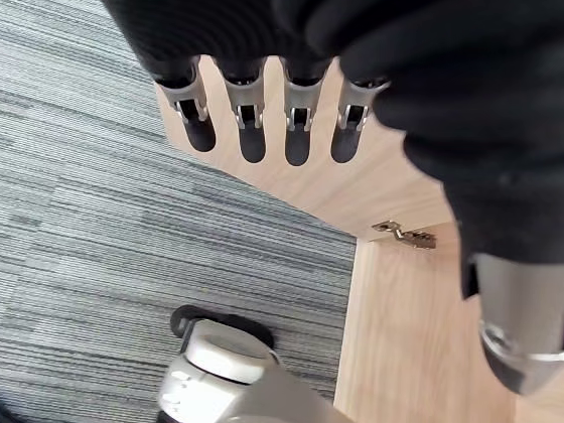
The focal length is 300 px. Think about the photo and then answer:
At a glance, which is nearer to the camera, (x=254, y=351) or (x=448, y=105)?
(x=448, y=105)

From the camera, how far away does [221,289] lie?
1.902 feet

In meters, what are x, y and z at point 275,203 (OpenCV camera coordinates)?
(-0.013, -0.017, 0.640)

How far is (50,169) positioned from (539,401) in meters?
0.980

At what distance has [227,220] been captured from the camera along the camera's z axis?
611 mm

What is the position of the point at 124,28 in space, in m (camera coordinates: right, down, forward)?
(-0.035, -0.040, 0.068)

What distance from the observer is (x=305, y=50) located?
0.070 m

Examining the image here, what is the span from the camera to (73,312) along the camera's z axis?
0.520 meters

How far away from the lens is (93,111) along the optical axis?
600 millimetres

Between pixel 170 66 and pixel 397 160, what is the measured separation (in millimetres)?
283

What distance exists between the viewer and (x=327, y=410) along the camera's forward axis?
203 mm

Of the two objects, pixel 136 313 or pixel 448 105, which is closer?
pixel 448 105

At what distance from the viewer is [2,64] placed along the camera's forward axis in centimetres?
58.1

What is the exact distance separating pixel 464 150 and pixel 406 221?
16.93 inches

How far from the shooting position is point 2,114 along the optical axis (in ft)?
1.853

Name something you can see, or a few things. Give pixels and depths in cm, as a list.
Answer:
- carpet (55, 166): 56.5 cm

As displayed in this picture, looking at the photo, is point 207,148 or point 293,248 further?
point 293,248

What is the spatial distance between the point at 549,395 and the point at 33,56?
1142mm
